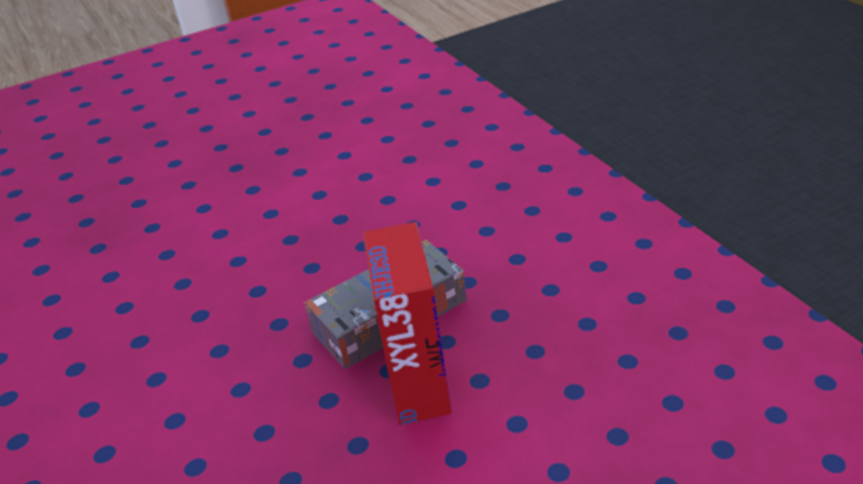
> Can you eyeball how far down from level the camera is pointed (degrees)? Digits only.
38
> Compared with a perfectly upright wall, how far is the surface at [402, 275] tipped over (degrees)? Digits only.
90
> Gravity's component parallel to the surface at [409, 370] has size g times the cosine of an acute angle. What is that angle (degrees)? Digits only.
0
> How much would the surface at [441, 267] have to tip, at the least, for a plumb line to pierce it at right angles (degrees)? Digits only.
0
